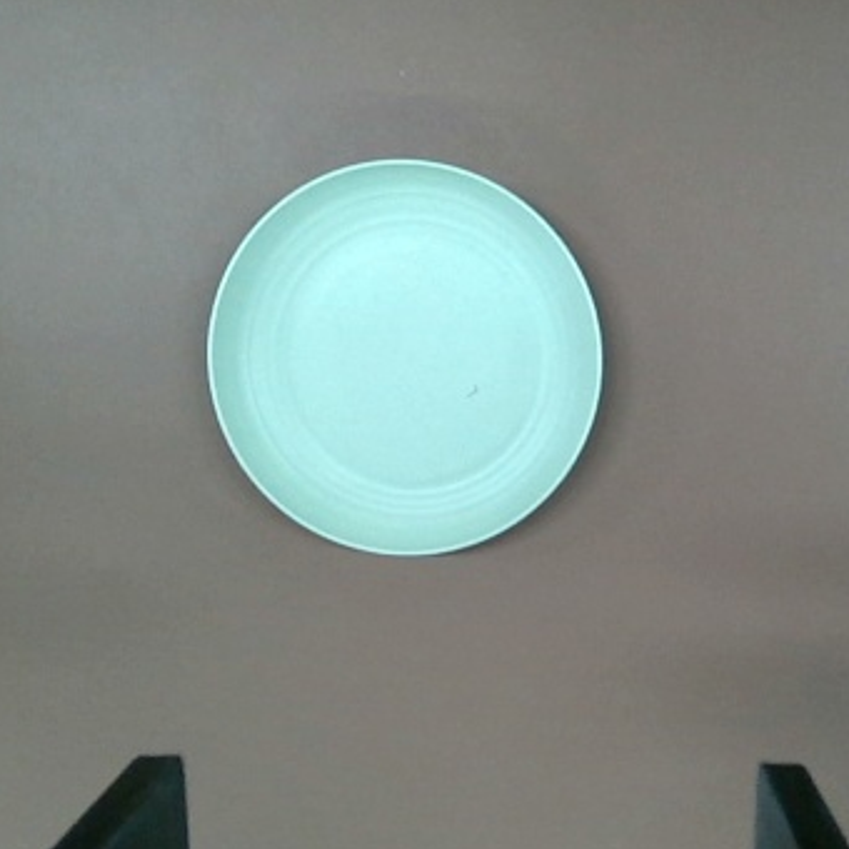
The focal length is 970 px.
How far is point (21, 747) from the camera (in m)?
0.618
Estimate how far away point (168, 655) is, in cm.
60.8
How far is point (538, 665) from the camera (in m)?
0.602
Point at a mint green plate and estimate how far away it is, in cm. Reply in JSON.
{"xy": [405, 343], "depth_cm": 57.5}
